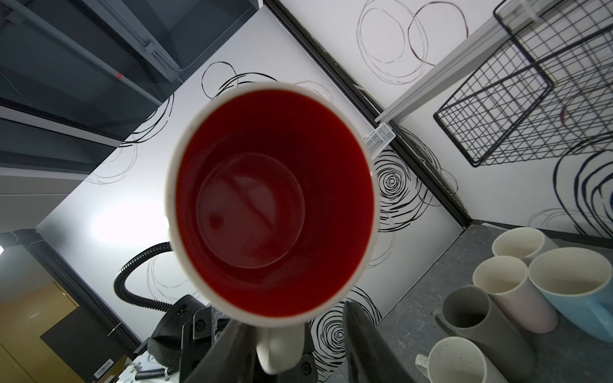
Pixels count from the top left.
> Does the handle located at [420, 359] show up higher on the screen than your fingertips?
No.
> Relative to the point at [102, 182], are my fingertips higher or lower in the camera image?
Lower.
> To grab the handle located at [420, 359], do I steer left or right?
Right.
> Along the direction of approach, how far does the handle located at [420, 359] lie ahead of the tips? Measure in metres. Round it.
0.15m.
